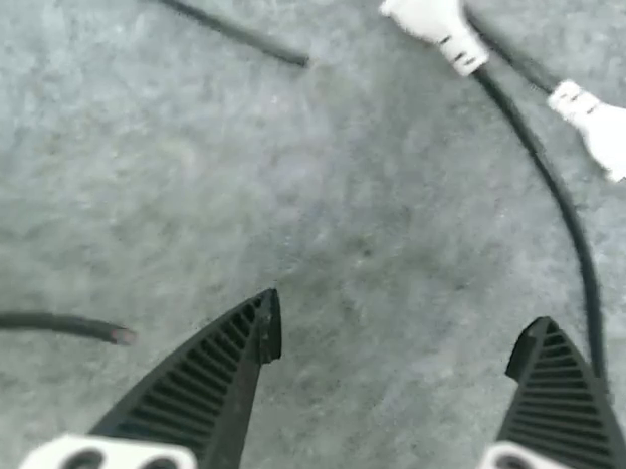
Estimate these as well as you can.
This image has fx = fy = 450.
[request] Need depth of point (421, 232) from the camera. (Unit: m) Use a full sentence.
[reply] The distance between the lens and point (421, 232) is 0.154 meters.
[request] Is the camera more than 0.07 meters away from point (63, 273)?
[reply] yes
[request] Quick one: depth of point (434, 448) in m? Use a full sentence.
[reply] The depth of point (434, 448) is 0.144 meters.
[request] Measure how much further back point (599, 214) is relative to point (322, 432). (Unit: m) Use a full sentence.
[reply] Depth-wise, point (599, 214) exceeds point (322, 432) by 0.022 meters.
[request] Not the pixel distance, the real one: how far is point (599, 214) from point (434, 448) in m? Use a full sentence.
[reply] Point (599, 214) and point (434, 448) are 0.101 meters apart.
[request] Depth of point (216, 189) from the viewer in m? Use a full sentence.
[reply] Seen from the camera, point (216, 189) lies at a depth of 0.148 meters.
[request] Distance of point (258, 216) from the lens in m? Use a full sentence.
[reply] The camera sees point (258, 216) at a depth of 0.148 meters.
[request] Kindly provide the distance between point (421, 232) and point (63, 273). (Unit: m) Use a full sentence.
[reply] Taking depth into account, point (421, 232) and point (63, 273) are 0.114 meters apart.
